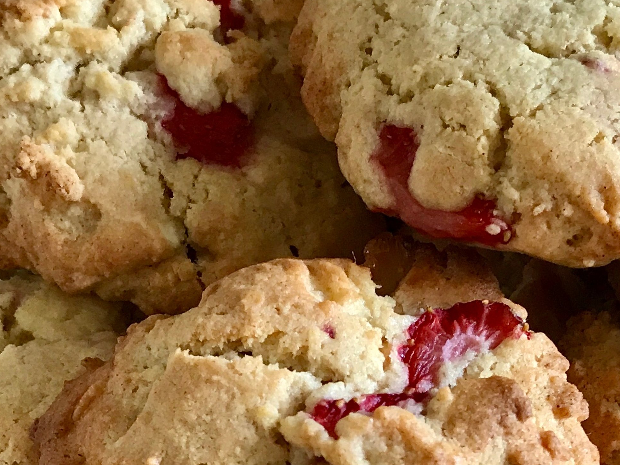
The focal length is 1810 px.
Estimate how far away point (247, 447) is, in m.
0.230
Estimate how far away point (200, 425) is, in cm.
23.0
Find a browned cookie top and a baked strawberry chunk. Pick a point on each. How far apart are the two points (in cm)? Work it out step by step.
Browned cookie top: pixel (577, 101), depth ~ 23.9 cm
Baked strawberry chunk: pixel (431, 355), depth ~ 23.9 cm
Difference across the image ~ 3.9 cm
Depth difference = 23.9 - 23.9 = 0.0 cm
Total distance = sqrt(difference across the image**2 + depth difference**2) = sqrt(3.9**2 + 0.0**2) = 3.9 cm
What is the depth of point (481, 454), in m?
0.231
